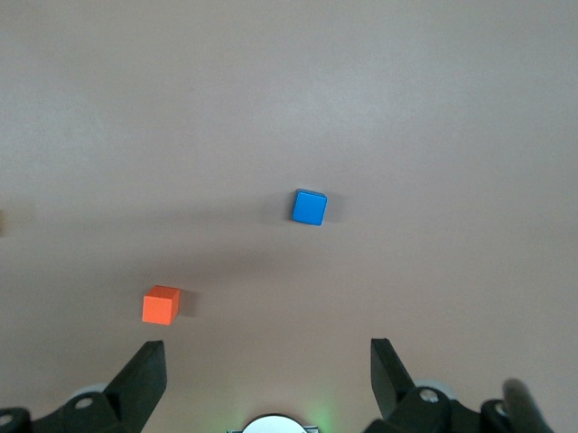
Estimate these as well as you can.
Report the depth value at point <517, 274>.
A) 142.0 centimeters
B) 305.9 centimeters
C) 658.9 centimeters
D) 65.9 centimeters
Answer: D
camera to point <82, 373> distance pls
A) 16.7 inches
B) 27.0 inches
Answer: B
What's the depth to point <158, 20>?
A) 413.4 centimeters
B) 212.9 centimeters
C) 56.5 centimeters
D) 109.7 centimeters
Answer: C
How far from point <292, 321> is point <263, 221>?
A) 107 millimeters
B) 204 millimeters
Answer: B
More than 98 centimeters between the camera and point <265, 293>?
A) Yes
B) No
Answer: B
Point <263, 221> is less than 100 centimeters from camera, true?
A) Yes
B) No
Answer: A
